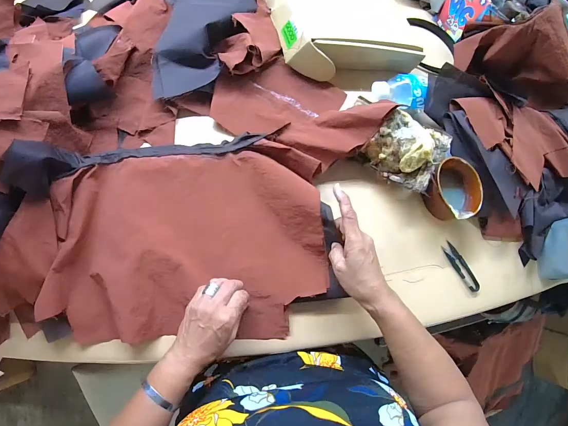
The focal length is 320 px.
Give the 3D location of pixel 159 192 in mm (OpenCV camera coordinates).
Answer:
(-165, -31, 396)

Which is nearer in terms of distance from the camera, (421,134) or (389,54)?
(421,134)

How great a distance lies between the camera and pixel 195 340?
327 millimetres

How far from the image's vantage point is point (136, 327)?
13.81 inches

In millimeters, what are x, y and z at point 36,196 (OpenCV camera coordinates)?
(-325, -33, 324)

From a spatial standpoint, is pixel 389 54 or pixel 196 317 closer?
pixel 196 317

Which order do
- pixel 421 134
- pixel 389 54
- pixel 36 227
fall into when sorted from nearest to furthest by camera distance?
1. pixel 36 227
2. pixel 421 134
3. pixel 389 54

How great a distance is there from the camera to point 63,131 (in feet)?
1.173

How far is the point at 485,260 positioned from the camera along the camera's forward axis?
45.6 centimetres

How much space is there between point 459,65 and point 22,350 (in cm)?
94.3

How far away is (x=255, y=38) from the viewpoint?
0.454 metres

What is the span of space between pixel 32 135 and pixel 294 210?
367mm

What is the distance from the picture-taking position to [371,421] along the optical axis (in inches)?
8.42

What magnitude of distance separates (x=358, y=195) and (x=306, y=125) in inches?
5.01

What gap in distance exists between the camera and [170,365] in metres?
0.315

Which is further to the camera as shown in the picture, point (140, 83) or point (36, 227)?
point (140, 83)

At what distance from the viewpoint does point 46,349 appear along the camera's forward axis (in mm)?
357

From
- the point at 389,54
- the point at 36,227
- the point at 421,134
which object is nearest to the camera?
the point at 36,227

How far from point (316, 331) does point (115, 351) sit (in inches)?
11.38

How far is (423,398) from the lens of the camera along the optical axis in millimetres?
308

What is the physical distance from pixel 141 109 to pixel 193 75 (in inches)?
3.84

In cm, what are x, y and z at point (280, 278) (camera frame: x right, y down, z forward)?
(-0.3, 8.5, 40.3)

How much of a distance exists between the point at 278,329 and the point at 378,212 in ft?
0.732
